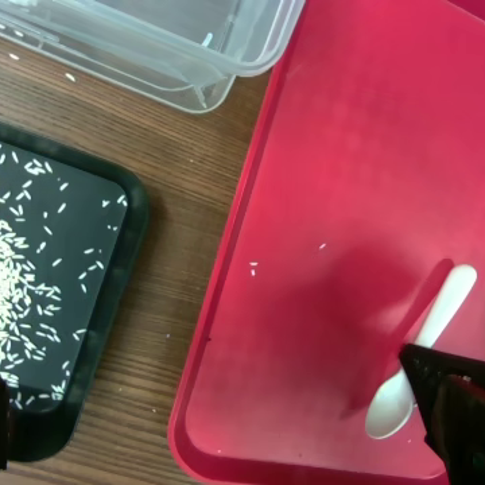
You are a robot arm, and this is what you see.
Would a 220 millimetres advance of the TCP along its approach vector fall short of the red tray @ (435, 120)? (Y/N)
Y.

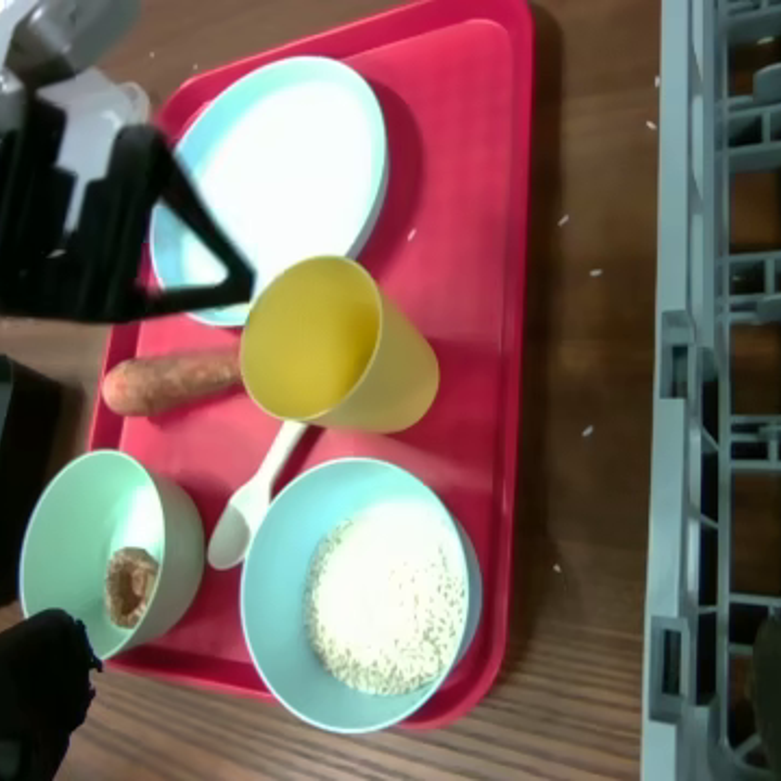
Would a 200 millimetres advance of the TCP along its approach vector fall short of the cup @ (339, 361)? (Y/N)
Y.

